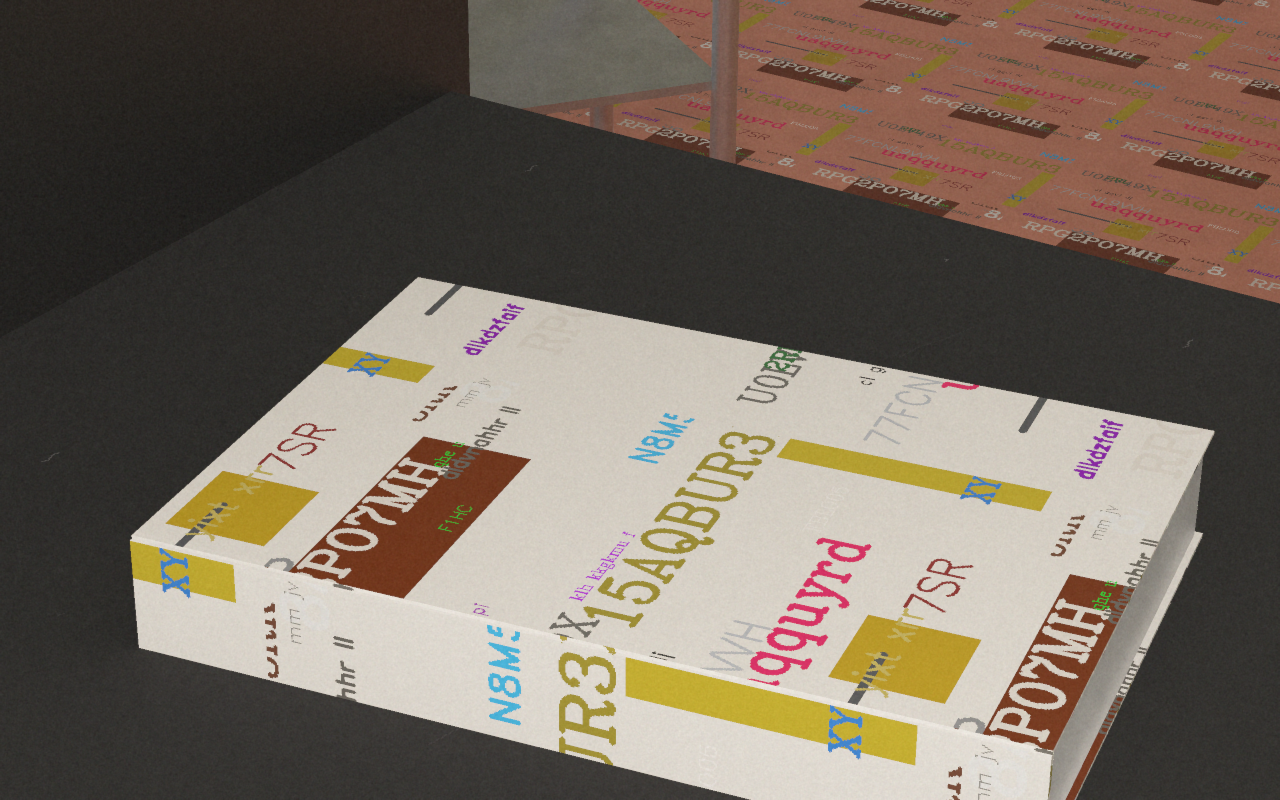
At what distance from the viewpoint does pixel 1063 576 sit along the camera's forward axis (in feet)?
2.420

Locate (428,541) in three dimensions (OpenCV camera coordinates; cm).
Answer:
(-5.4, 3.6, 75.0)

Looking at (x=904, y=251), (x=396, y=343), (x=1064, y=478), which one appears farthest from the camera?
(x=904, y=251)

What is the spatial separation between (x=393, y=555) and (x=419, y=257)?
0.812ft

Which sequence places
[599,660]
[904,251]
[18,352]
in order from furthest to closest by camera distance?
[904,251] > [18,352] > [599,660]

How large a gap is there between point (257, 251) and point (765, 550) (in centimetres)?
29.4

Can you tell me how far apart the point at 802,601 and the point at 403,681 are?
0.102 m

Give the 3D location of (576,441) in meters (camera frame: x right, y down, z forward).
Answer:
(-0.017, 0.011, 0.797)

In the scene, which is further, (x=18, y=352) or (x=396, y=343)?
(x=18, y=352)

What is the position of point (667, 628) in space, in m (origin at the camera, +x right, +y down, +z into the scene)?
(0.007, 0.055, 0.715)

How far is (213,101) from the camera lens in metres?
0.983

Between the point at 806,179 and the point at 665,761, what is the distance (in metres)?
2.214

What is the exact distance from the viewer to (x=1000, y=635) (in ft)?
2.341

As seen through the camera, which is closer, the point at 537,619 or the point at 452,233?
the point at 537,619

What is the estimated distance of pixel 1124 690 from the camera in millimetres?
751

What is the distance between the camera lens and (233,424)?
34.38 inches

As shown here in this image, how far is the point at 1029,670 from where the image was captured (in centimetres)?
70.0

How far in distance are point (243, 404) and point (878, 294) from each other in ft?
0.692

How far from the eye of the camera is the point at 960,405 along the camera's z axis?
32.16 inches

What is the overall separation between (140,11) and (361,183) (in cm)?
11.9

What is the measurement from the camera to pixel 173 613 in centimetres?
75.6

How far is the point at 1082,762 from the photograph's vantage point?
0.722 m
